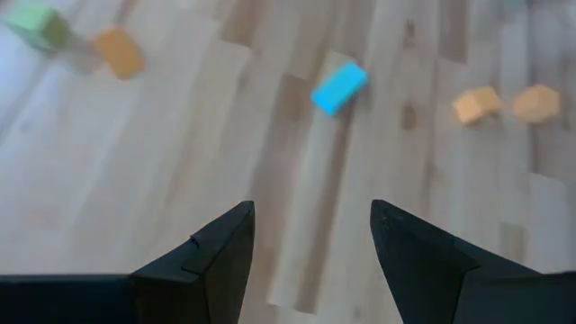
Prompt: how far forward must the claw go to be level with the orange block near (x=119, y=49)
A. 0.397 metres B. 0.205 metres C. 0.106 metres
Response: B

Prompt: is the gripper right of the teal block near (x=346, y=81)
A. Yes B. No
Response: B

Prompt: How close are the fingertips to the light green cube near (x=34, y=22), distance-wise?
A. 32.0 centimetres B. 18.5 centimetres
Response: A

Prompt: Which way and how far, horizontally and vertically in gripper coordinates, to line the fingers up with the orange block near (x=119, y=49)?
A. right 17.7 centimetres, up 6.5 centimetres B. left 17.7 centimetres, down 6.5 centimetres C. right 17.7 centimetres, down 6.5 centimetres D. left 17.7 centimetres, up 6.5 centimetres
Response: D

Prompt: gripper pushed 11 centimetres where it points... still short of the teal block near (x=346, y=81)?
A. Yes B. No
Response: A

